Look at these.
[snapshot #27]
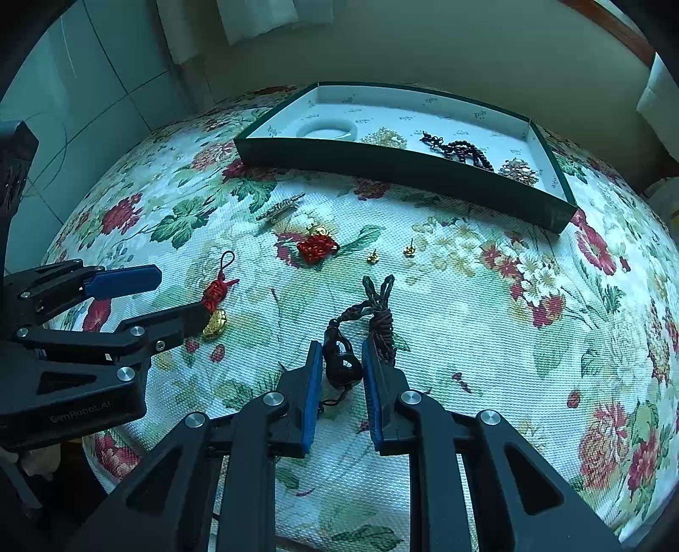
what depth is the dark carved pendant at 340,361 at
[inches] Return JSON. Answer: {"answer_in": 4.6}
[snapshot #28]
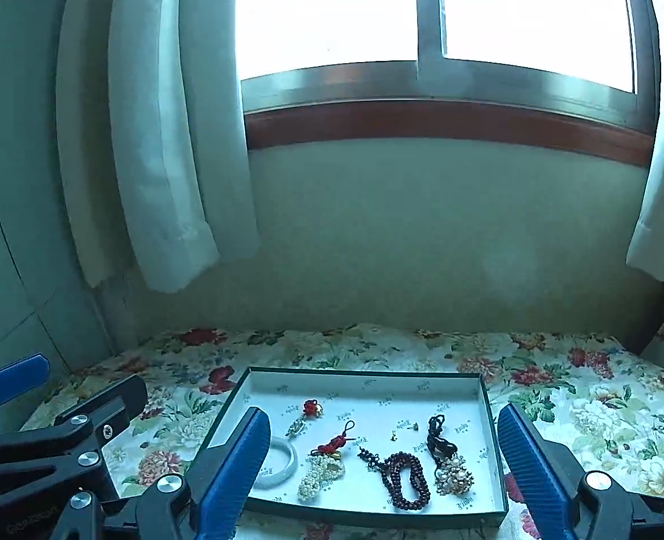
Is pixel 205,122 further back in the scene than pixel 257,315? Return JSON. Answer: {"answer": false}
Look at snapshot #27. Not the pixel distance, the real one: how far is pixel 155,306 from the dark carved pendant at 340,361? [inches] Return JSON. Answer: {"answer_in": 6.0}
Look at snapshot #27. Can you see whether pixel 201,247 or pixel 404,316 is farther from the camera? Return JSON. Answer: {"answer": "pixel 201,247"}
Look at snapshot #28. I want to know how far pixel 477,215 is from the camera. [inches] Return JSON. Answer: {"answer_in": 23.4}
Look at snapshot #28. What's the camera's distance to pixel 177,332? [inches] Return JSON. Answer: {"answer_in": 28.4}
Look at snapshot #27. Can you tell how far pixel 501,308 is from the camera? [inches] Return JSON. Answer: {"answer_in": 5.6}
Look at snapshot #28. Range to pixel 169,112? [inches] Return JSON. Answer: {"answer_in": 18.2}
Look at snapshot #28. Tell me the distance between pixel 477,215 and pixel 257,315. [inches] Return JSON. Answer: {"answer_in": 19.2}
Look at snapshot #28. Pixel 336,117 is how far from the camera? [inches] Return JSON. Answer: {"answer_in": 22.7}
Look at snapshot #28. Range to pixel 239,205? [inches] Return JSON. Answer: {"answer_in": 23.1}
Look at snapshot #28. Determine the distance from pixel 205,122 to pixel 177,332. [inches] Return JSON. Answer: {"answer_in": 17.7}
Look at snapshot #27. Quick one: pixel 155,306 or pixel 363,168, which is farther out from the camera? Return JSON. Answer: {"answer": "pixel 363,168"}
